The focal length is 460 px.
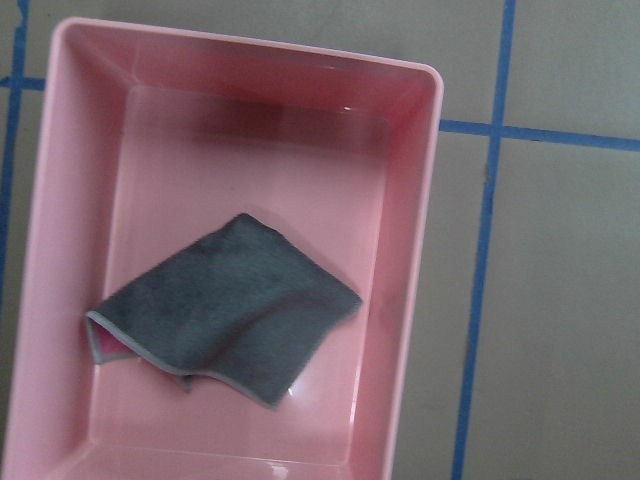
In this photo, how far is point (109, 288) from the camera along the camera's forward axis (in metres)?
0.386

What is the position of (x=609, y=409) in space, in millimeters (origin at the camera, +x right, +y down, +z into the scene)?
(260, 155, 416)

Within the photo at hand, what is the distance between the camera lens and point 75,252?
1.102ft

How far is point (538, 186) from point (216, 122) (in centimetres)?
28.4

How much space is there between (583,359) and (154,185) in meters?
0.405

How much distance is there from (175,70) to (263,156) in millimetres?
94

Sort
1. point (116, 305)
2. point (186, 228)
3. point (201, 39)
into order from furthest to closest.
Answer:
point (186, 228), point (116, 305), point (201, 39)

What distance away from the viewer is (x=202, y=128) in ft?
1.271

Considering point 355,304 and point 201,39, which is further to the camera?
point 355,304

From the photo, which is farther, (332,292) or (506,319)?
(506,319)

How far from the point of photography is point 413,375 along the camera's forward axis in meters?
0.406

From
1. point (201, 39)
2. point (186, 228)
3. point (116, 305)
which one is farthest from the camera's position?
point (186, 228)

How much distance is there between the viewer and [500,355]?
40.9 centimetres

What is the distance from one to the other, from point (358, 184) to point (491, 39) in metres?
0.171

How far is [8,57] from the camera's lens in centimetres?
37.9

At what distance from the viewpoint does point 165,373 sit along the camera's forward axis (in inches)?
15.44

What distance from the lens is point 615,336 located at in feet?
1.358

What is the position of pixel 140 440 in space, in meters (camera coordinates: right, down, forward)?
(-0.153, 0.171, 0.391)

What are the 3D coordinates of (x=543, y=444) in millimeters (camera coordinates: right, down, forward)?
(199, 185, 414)

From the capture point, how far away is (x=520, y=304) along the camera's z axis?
1.341ft

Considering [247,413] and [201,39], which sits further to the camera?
[247,413]

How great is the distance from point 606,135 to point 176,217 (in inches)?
15.02

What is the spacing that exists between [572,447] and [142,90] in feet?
1.601
